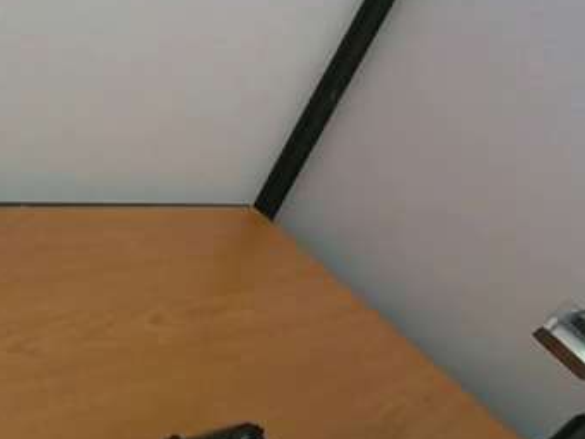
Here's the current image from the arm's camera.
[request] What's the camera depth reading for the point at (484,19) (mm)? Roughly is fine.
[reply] 873 millimetres
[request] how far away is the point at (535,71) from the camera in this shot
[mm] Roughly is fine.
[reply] 836 millimetres
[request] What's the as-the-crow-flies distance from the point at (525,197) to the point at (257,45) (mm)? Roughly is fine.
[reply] 384 millimetres
